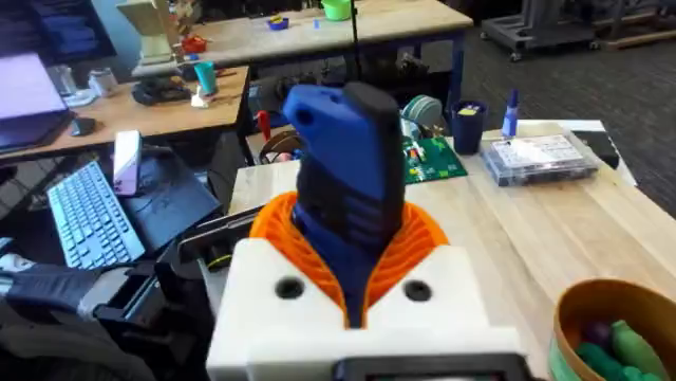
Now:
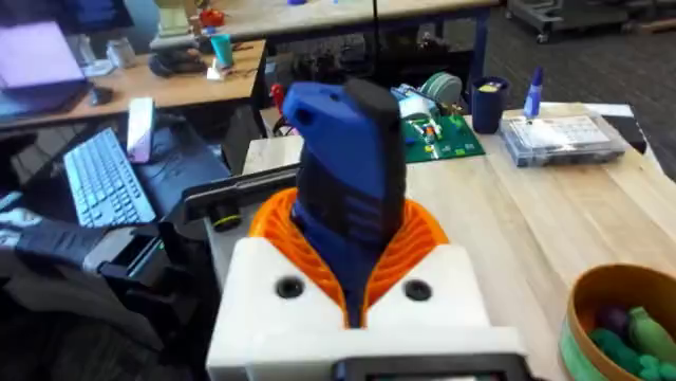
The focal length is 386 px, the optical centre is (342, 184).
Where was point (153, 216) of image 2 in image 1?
[142, 251]
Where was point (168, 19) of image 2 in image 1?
[150, 47]
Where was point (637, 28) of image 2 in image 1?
[604, 45]
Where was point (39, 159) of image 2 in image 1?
[18, 193]
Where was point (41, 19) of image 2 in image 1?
[22, 51]
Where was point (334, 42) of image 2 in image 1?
[316, 66]
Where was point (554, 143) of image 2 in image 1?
[532, 162]
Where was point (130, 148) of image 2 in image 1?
[116, 180]
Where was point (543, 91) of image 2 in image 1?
[519, 111]
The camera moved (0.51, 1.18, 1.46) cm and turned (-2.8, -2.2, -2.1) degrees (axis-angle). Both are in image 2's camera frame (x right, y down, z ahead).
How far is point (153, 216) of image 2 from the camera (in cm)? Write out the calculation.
In image 1: (142, 251)
Lens distortion: small
With the camera's turn undone = (142, 251) rotated by (2.8, 2.2, 2.1) degrees = (160, 224)
Shift in y = 224 - 216 = 8 px, too small to triangulate
Estimated depth ≈ 69.2 cm
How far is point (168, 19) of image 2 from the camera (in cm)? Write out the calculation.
In image 1: (150, 47)
Lens distortion: small
With the camera's turn undone = (150, 47) rotated by (2.8, 2.2, 2.1) degrees = (170, 21)
Shift in x = 170 - 168 = 2 px, too small to triangulate
Estimated depth ≈ 215.3 cm
